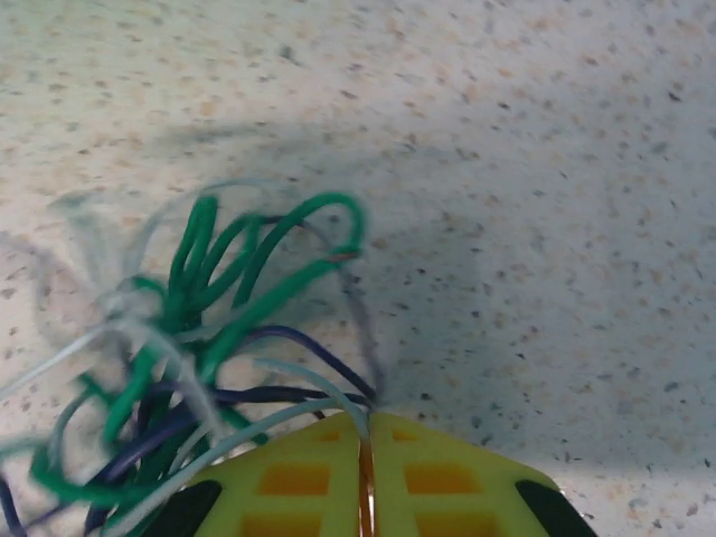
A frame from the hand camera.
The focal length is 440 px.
Prompt: From where this photo was taken, how far away is the point at (x=338, y=448)?
Response: Roughly 2.9 inches.

Prompt: the depth at the point at (x=348, y=145)?
Response: Somewhere near 4.6 inches.

Prompt: Estimate the camera's range to the point at (x=262, y=37).
Response: That's 4.7 inches.

Prompt: What's the range from the camera to the point at (x=307, y=201)?
Response: Maybe 4.7 inches.

Prompt: Depth estimate for the point at (x=539, y=147), please.
Response: That's 4.3 inches.

Prompt: What distance separates the point at (x=151, y=389) from the camera?
Response: Somewhere near 4.6 inches.

Prompt: How far does the camera sit from the point at (x=529, y=396)?
Response: It's 4.4 inches away.

